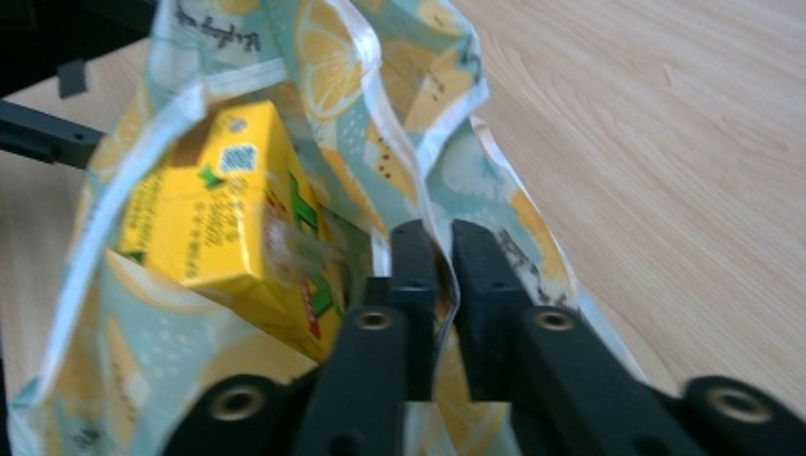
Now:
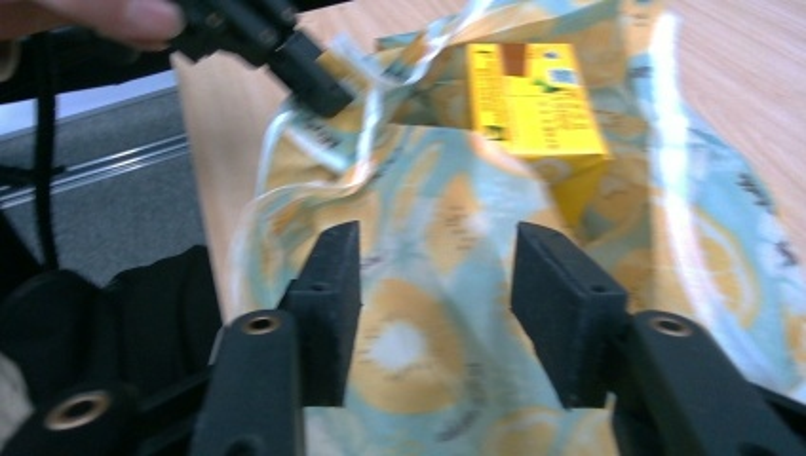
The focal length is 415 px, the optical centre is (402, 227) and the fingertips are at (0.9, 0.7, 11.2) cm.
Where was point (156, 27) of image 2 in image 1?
out of view
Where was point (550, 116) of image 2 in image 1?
[200, 226]
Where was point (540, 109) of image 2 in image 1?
[194, 215]
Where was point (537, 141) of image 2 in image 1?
[177, 266]
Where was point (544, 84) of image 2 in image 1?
[211, 175]
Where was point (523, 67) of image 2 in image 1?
[200, 150]
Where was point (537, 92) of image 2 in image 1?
[199, 188]
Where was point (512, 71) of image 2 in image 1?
[184, 159]
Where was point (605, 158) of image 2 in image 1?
[256, 278]
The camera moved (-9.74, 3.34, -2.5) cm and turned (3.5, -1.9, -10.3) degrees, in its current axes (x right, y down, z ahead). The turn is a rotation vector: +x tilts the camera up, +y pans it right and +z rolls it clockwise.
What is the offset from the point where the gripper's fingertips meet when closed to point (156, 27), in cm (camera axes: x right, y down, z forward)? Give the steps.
Match in image 1: out of view, so can't triangulate
Depth by eye ≈ 15.8 cm
Right of the camera ≈ -9.5 cm
Down from the camera ≈ -7.7 cm
From the fingertips = (right, down, depth) - fingertips = (-9.5, -7.7, 15.8) - (0.9, 0.7, 11.2) = (-10.4, -8.4, 4.6) cm
Is that point where the fingertips would close? no
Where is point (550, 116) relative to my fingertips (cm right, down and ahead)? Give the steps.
Match in image 1: (200, 226)
Lens distortion: small
With the camera's turn undone = (200, 226) rotated by (-3.5, 1.9, 10.3) degrees = (218, 217)
Disparity in x = 218 - 550 = -332 px
Pixels from centre = 218 - 402 = -184 px
Depth = (focal length · move right - pixels from centre · move ahead) / disparity = (415 · (-9.74) - (-184) · (-2.5)) / (-332) = (-4042.1 - 460) / (-332) = -4502.1 / (-332) = 13.6 cm
Right of the camera = (x - centre x) · depth / focal length = (550 - 402) · 13.6 / 415 = 4.9 cm
Down from the camera = (y - centre y) · depth / focal length = (116 - 227) · 13.6 / 415 = -3.6 cm
From the fingertips = (right, down, depth) - fingertips = (4.9, -3.6, 13.6) - (0.9, 0.7, 11.2) = (4.0, -4.3, 2.4) cm
Is that point where the fingertips would close? no
